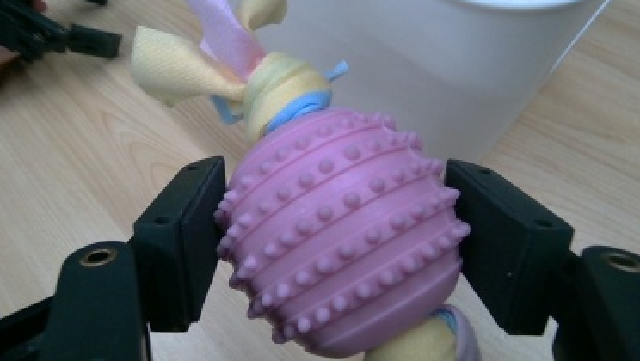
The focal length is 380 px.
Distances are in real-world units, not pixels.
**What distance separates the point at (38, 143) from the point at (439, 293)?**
34 centimeters

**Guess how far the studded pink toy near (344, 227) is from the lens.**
7 centimeters

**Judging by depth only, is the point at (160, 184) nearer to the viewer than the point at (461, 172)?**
no

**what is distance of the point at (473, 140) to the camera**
22 centimeters

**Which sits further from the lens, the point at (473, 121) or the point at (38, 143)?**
the point at (38, 143)

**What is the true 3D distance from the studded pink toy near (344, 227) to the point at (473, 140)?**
17 centimeters

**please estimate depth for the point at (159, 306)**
7 centimeters

